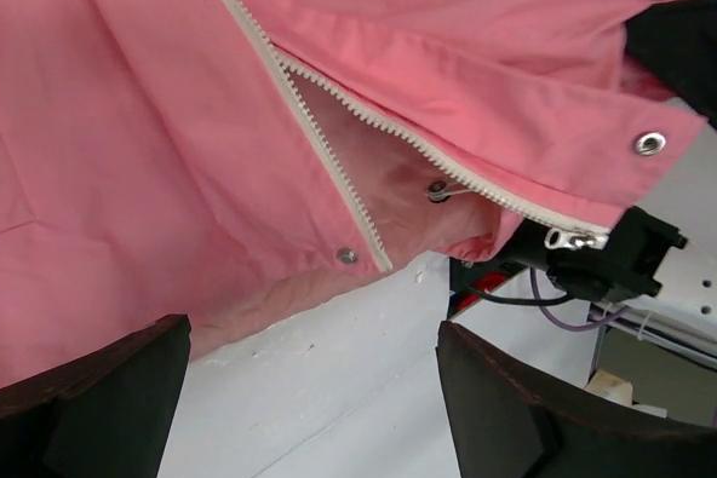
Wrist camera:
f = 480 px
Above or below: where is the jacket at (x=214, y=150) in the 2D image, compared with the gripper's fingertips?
Above
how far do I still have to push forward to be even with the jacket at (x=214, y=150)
10.5 cm
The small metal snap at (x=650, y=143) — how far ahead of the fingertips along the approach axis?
9.3 cm
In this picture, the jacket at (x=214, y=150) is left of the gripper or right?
Left
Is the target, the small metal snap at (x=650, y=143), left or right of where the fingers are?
Right
